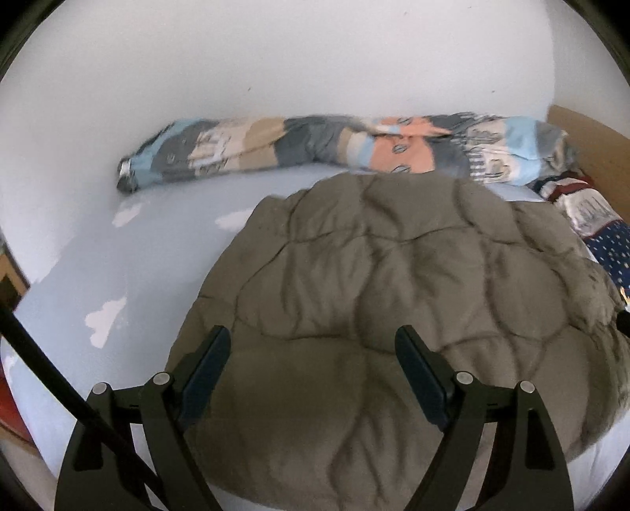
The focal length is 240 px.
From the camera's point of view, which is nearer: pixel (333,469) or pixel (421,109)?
pixel (333,469)
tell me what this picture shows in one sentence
a black two-fingered gripper is in front of a grey-brown quilted item lying on a pale blue sheet with white cloud-like shapes, with a rolled patchwork fabric along the white wall behind.
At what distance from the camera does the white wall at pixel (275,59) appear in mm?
805 millimeters
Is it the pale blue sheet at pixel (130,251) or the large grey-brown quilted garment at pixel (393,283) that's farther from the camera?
the pale blue sheet
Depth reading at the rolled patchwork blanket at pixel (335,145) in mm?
618 millimeters
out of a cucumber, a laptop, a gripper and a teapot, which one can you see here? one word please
gripper
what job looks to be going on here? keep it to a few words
handling or tidying bedding
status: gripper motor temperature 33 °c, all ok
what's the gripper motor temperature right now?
the gripper motor is at 33 °c.
